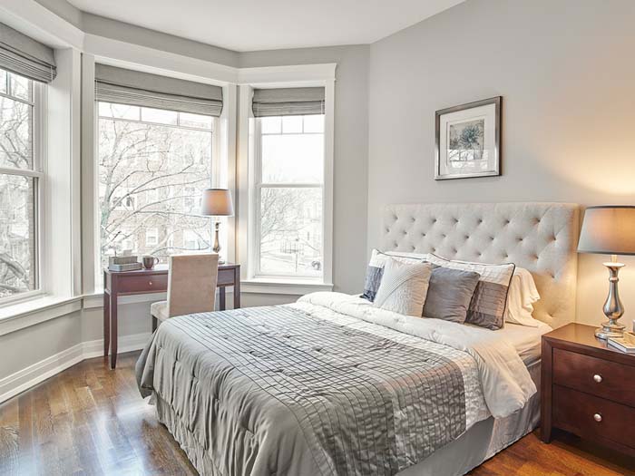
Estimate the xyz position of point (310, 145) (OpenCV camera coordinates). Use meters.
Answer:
(-0.07, -0.94, 4.23)

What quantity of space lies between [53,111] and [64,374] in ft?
6.93

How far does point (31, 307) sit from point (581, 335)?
362 cm

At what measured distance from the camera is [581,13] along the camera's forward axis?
252 cm

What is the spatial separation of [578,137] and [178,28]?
3339mm

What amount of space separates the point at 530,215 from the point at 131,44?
11.6 ft

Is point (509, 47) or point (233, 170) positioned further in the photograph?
point (233, 170)

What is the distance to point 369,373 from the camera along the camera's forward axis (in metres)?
1.71

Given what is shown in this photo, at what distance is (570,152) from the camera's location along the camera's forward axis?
259 centimetres

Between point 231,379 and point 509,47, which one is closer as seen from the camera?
point 231,379

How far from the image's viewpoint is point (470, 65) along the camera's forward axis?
312 cm

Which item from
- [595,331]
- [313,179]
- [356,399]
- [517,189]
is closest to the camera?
[356,399]

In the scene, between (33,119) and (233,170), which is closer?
(33,119)

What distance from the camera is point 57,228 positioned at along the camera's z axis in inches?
136

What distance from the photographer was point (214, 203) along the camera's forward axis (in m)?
3.85

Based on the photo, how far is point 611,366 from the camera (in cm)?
202

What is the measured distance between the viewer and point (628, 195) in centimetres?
236

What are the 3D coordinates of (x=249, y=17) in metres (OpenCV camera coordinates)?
(-0.56, -1.84, 3.47)

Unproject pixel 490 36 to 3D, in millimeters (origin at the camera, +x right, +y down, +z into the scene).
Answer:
(1240, -1445, 2988)

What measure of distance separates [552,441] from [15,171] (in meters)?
4.00

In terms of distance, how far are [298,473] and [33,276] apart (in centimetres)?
304

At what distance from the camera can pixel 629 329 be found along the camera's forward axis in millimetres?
2342

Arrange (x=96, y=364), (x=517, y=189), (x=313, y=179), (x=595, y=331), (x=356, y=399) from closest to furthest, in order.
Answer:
1. (x=356, y=399)
2. (x=595, y=331)
3. (x=517, y=189)
4. (x=96, y=364)
5. (x=313, y=179)
